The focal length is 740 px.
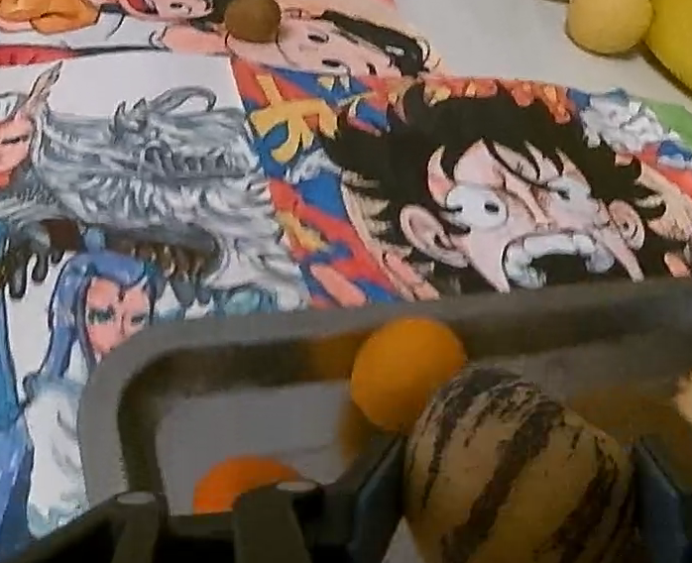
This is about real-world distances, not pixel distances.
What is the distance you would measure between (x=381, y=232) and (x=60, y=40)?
0.192 meters

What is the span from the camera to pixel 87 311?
0.222 m

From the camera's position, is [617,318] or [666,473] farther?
[617,318]

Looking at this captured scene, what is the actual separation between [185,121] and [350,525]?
235mm

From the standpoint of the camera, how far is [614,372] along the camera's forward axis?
264 mm

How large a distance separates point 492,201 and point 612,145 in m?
0.125

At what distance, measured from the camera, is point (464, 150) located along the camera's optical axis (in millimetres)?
350

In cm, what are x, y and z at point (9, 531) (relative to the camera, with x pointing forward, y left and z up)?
(17.3, 9.2, -6.4)

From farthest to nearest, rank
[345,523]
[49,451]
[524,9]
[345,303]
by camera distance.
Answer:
[524,9]
[345,303]
[49,451]
[345,523]

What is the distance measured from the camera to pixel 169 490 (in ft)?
0.633

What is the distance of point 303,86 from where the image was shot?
0.355m

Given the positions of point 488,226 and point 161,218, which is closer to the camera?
point 161,218

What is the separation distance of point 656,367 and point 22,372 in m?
0.231

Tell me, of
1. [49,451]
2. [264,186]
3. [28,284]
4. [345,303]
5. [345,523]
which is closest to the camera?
[345,523]

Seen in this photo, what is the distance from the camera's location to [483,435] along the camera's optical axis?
137 millimetres

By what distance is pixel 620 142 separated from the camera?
0.410 m

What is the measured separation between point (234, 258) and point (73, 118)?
0.103 metres

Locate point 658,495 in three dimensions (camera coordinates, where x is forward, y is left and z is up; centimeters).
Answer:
(11.5, -5.3, -3.8)

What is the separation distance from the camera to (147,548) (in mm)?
92

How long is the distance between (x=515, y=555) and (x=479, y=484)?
1.6cm

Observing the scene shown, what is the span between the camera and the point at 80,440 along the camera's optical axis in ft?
0.606

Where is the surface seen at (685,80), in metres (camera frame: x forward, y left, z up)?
(0.489, -0.247, 0.152)

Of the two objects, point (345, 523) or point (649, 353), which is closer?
point (345, 523)
